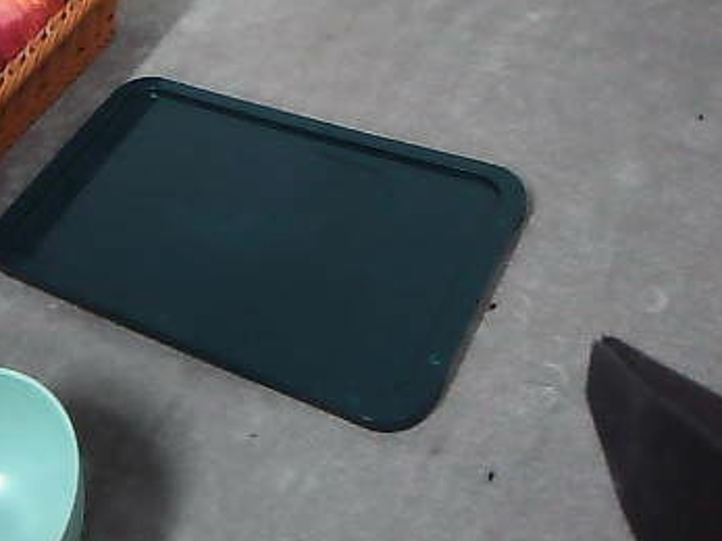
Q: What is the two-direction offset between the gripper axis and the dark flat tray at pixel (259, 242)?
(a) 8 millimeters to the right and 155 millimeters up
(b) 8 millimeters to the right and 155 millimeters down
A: b
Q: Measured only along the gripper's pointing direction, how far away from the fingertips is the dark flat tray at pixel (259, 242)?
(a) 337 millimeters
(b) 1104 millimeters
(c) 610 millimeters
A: a
